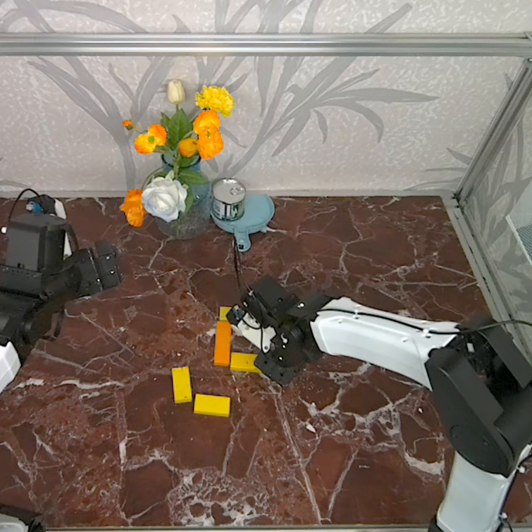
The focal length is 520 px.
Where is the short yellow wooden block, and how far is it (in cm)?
(205, 404), 90.3 cm
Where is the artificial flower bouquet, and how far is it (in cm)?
(193, 130), 78.6 cm
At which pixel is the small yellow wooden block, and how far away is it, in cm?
(181, 375), 93.1 cm
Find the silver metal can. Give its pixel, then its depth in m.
(228, 192), 1.163 m
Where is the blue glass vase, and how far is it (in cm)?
(180, 169), 101.6 cm
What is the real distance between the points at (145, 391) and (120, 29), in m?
0.664
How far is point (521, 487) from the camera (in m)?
0.824
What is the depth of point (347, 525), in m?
0.788
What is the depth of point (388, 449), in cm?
86.4
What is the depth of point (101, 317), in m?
1.029
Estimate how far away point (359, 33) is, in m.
0.972
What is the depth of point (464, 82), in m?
1.054
